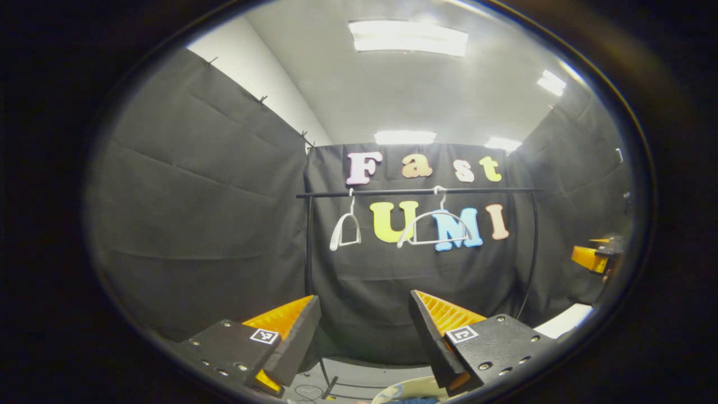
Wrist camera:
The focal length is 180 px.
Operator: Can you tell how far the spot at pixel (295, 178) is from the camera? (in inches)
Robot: 53.2 in
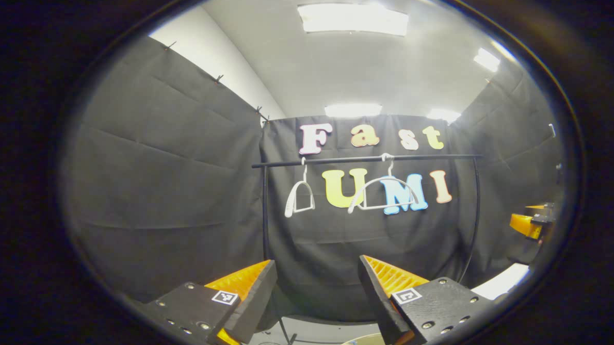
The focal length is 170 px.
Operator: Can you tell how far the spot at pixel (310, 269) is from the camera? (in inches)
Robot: 38.1 in
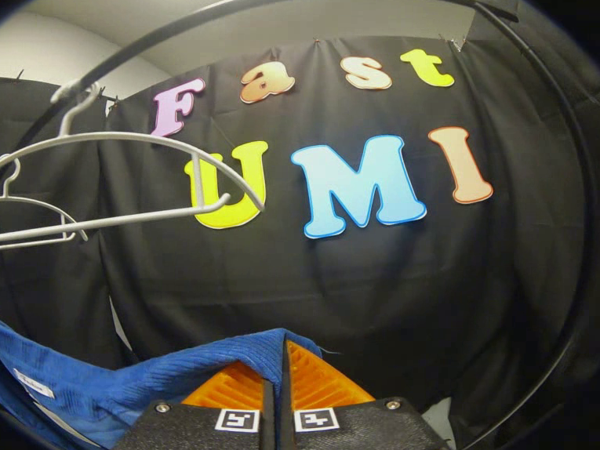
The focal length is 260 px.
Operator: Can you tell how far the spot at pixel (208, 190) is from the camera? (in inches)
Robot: 34.2 in
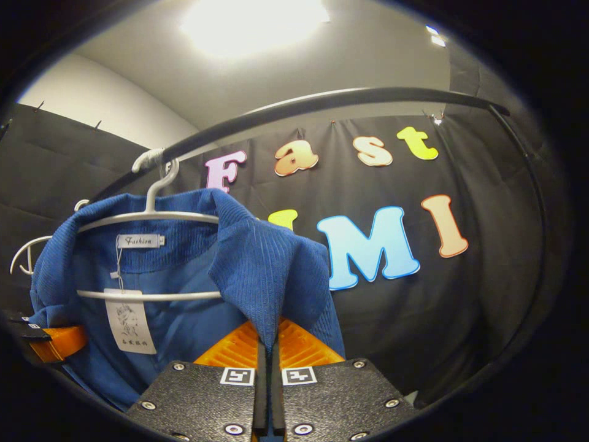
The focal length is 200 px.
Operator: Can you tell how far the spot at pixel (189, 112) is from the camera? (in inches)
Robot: 74.6 in
